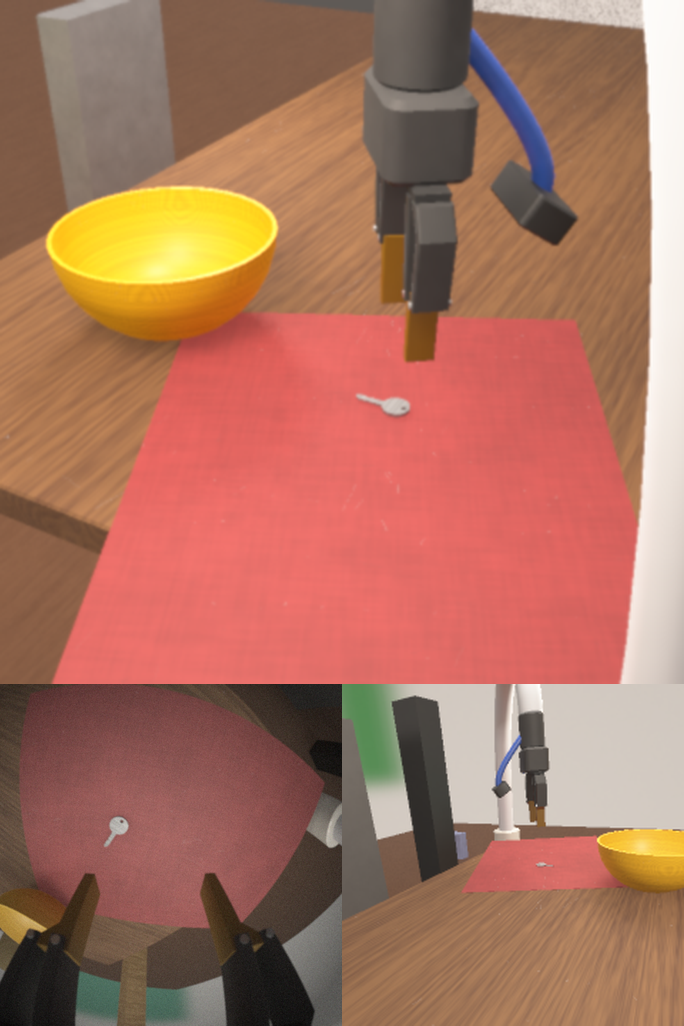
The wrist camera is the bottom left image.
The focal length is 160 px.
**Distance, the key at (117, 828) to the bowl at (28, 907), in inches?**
6.4 in

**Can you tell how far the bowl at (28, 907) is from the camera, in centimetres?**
14.4 cm

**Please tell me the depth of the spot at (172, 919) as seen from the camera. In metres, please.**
0.277 m

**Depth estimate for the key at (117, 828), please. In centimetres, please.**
17.0 cm

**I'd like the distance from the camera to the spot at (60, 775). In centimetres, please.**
13.0 cm

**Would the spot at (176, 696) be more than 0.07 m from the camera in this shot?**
yes

